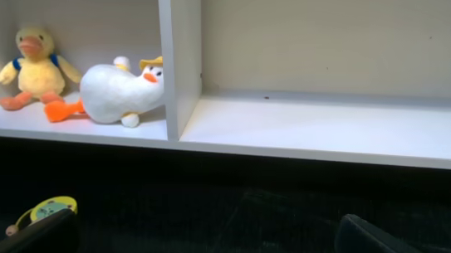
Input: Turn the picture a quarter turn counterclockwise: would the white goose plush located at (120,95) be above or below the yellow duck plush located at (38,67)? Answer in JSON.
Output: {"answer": "above"}
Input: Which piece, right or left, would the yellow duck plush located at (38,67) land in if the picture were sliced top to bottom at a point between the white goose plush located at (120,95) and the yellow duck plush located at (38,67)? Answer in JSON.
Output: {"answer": "left"}
